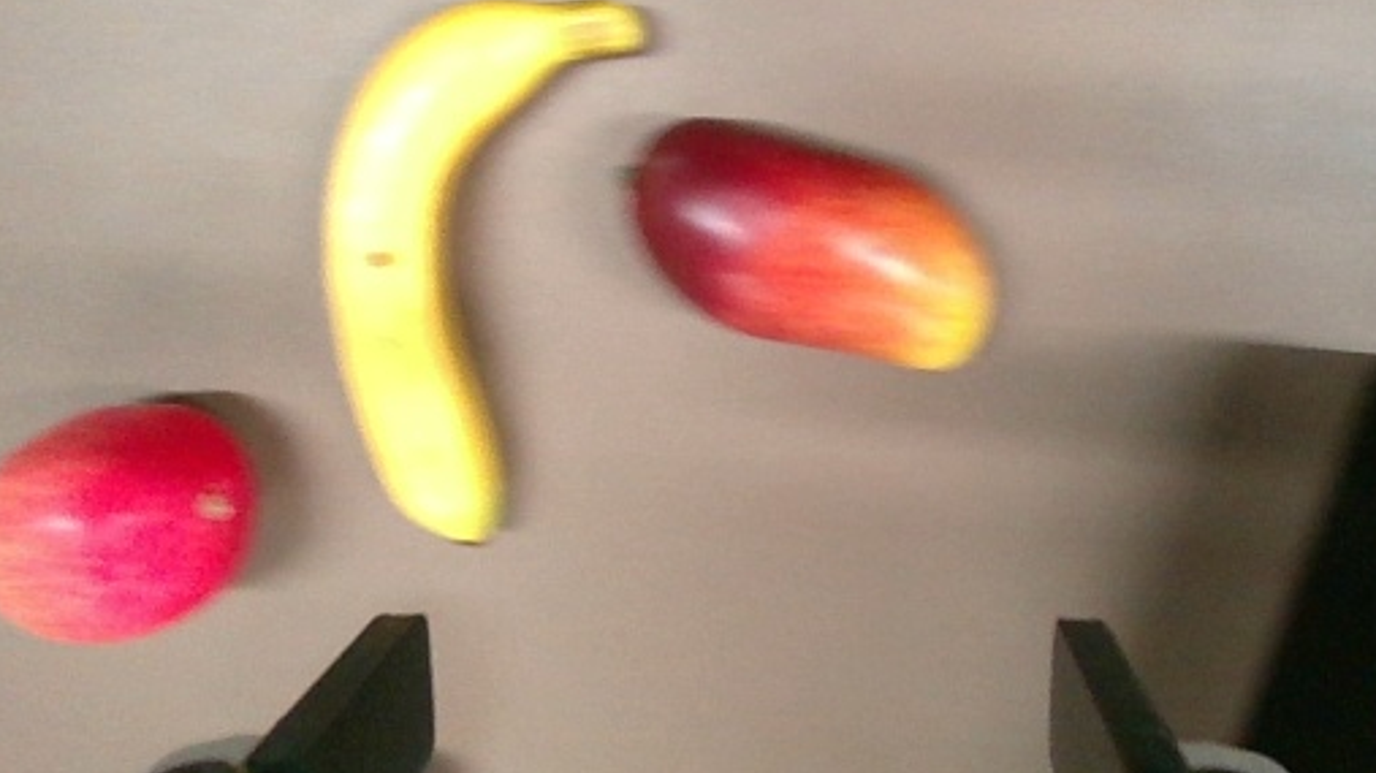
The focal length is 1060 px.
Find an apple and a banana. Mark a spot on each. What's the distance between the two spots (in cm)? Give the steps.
Apple: at (112, 524), depth ≈ 31.8 cm
Banana: at (468, 63), depth ≈ 32.6 cm
Gap in the image plane ≈ 17.7 cm
Depth gap = 32.6 - 31.8 = 0.8 cm
Straight-line distance = sqrt(gap in the image plane^2 + depth gap^2) = sqrt(17.7^2 + 0.8^2) = 17.7 cm
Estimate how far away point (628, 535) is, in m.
0.388
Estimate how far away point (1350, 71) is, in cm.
35.8
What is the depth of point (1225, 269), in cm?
37.1
